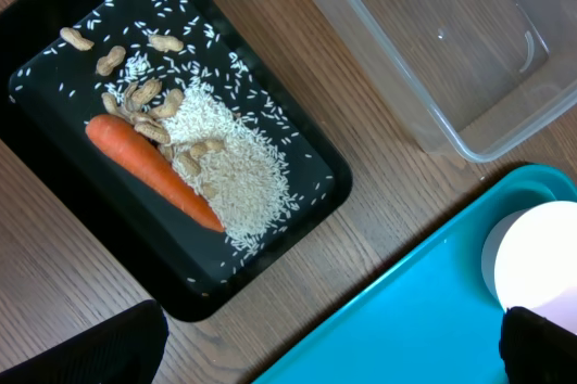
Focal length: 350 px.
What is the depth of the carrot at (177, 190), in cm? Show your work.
Actual size ≈ 13.3 cm
Edges: (94, 119), (223, 230)
Apparent size = √((223 − 94)² + (230 − 119)²) = 170 px
Distance = focal length × actual size ÷ apparent size = 350 × 13.3 ÷ 170 = 27.4 cm
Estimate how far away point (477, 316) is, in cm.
34.2
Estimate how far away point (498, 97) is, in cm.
33.7
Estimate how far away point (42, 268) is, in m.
0.304
